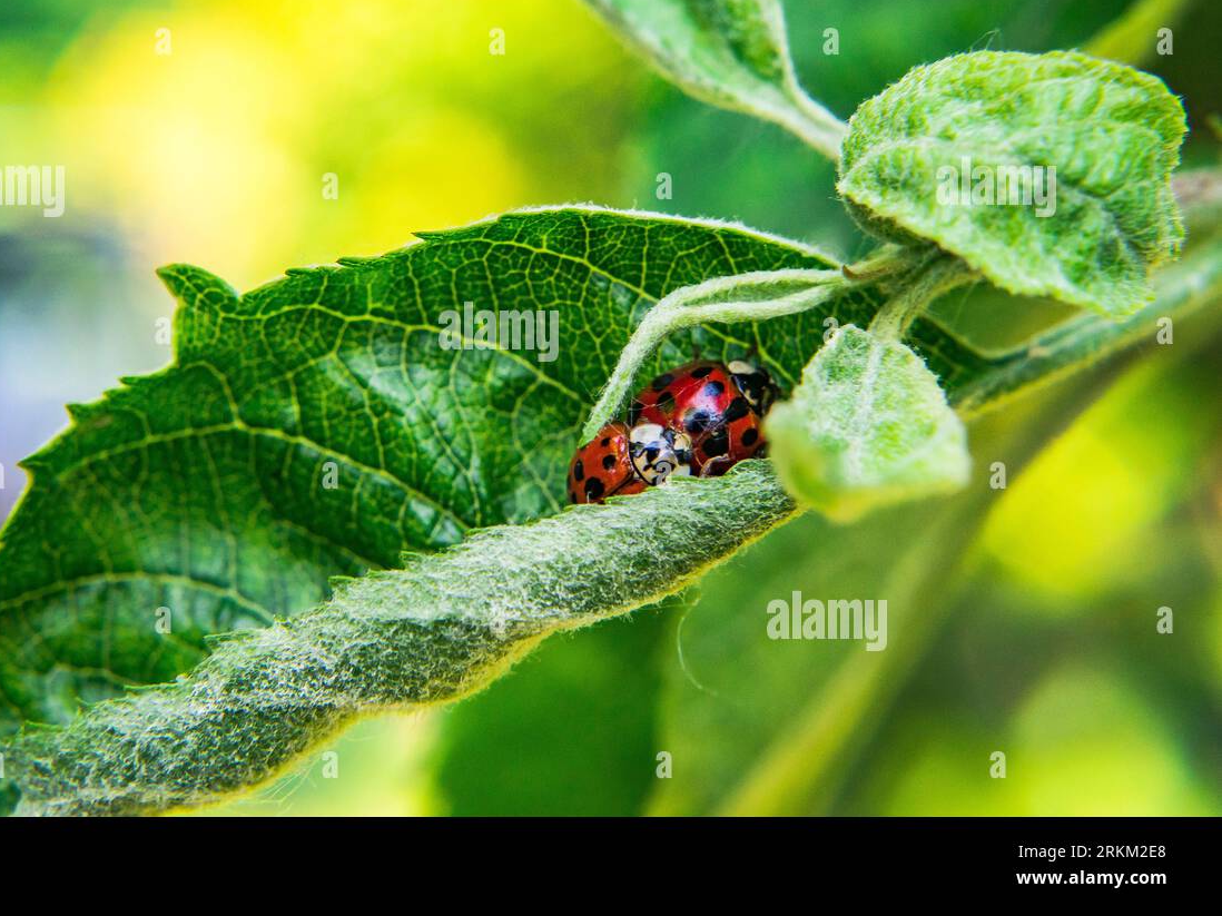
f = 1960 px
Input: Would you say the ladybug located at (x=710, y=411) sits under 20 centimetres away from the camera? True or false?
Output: true
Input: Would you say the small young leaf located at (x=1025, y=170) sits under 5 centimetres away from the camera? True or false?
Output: false
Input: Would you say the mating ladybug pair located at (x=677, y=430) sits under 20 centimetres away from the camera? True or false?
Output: true
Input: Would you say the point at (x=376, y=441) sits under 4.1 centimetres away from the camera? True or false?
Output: false
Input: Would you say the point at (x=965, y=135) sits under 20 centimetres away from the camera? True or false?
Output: true
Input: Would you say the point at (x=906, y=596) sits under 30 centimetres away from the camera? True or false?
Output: true
